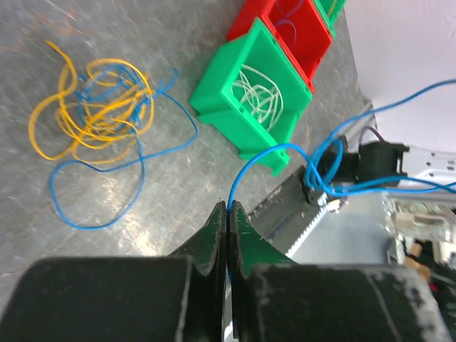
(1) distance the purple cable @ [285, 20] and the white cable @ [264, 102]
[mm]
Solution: 136 mm
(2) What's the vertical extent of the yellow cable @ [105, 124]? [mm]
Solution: 59 mm
